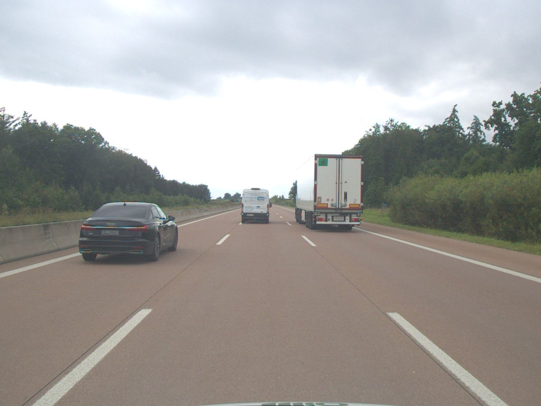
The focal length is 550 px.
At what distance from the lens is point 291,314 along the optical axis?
24.8ft

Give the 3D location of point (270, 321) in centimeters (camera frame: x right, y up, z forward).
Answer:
(0, -146, 710)

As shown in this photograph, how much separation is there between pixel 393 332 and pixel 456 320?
118 cm

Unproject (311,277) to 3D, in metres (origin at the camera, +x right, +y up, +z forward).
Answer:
(0.85, -1.46, 11.20)

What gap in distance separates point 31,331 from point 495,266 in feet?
35.8

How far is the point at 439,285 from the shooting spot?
10291mm

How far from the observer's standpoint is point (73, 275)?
11.2m

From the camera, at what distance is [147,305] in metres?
8.14

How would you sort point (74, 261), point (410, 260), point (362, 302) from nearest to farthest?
point (362, 302) < point (74, 261) < point (410, 260)

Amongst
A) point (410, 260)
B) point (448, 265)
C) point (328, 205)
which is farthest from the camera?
point (328, 205)

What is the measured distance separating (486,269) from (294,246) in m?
7.38

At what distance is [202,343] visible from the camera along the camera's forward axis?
234 inches

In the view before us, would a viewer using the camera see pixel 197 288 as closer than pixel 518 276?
Yes

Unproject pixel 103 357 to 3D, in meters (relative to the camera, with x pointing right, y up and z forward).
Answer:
(-1.65, -1.45, 5.42)

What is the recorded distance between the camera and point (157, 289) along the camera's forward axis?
31.7 ft

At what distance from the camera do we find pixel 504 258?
51.4 ft

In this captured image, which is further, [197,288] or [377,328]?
[197,288]

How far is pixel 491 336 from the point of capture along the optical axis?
640 cm

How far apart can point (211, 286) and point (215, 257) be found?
201 inches

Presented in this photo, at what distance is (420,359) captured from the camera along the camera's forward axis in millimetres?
5280

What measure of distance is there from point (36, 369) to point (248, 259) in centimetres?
977

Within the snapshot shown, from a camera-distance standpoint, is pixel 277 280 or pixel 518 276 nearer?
pixel 277 280

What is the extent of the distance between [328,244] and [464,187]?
17146 millimetres
